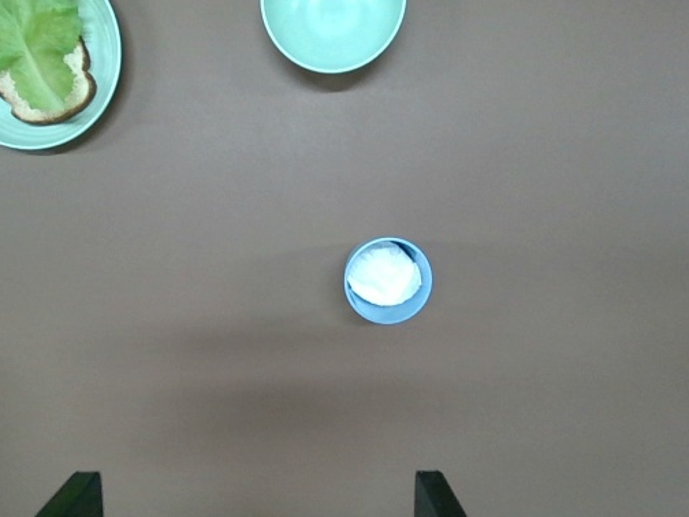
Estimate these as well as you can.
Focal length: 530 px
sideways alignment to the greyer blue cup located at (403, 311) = 5 inches right
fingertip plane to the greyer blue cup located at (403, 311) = 15 inches
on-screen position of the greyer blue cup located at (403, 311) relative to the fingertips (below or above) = above
